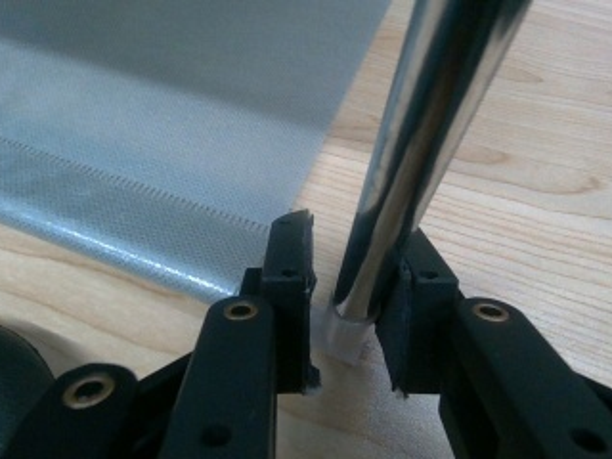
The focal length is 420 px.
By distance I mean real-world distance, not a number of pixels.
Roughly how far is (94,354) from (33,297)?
0.027 meters

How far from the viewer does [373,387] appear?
0.109 m

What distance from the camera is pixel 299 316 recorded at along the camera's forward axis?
0.076m

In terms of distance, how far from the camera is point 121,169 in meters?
0.144

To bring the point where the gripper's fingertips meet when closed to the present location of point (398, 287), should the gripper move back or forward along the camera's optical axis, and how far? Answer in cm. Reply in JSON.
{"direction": "back", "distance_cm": 3.5}

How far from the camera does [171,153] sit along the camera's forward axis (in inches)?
5.90

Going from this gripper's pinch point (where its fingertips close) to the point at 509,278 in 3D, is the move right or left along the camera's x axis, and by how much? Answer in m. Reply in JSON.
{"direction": "right", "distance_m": 0.057}

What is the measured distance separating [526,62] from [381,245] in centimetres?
17.5

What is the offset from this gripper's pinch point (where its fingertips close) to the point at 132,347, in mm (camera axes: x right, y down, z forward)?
(-54, 26, 0)

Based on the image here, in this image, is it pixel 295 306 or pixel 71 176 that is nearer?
pixel 295 306

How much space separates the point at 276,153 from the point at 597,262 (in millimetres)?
114

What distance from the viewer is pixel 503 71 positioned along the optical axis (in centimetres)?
19.0

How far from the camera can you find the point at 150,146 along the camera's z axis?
0.496 ft

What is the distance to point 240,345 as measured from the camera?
6.3 cm

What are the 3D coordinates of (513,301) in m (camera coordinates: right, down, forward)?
(0.063, 0.022, 0.126)

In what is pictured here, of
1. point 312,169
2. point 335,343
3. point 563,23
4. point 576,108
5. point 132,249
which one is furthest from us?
point 563,23

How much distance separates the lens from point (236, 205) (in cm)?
13.9

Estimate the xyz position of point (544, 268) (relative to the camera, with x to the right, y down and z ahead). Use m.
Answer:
(0.076, 0.012, 0.133)

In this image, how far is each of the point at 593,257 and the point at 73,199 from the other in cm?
17.2

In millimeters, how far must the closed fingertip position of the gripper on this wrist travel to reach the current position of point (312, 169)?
48

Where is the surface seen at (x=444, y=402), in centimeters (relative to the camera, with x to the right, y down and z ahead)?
(2.5, 3.1, 7.4)

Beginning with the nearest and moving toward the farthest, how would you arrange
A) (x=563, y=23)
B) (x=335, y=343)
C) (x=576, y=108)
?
(x=335, y=343), (x=576, y=108), (x=563, y=23)

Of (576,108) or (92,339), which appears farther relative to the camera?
(576,108)

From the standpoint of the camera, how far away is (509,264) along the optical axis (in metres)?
0.133

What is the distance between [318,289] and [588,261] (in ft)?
0.306

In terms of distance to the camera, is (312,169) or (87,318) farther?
(312,169)

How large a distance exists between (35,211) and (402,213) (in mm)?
122
